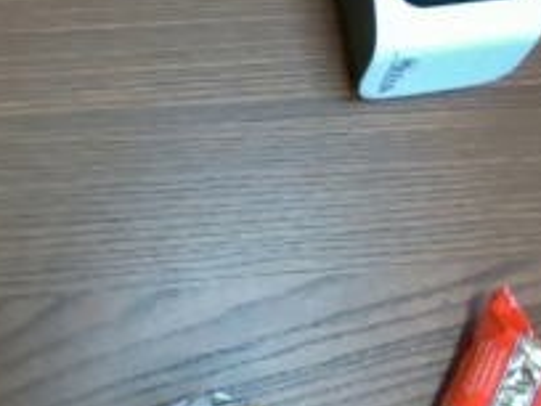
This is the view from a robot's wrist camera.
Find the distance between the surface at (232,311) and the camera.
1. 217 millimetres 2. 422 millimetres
2
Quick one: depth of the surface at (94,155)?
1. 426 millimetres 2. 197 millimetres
1
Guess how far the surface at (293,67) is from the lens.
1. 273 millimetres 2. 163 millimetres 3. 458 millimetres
3
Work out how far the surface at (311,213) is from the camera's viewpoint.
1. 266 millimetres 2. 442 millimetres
2
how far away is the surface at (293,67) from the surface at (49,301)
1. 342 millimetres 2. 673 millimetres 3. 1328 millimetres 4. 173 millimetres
4
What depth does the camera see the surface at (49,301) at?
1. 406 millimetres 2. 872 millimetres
1
